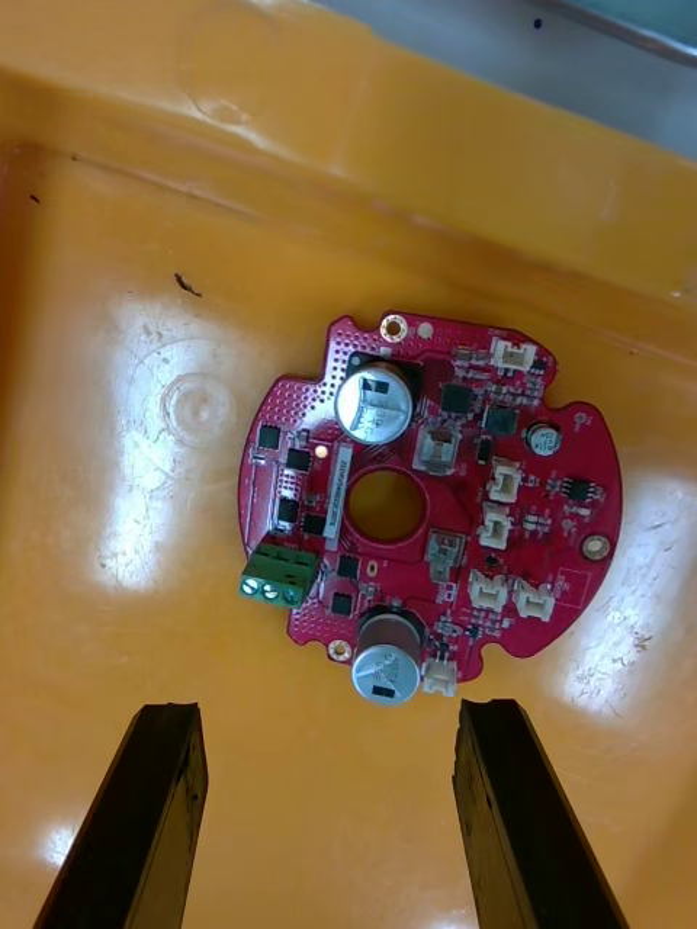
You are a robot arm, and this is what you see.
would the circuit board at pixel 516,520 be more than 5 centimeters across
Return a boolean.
true
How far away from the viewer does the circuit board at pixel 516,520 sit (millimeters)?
That's 133 millimeters.
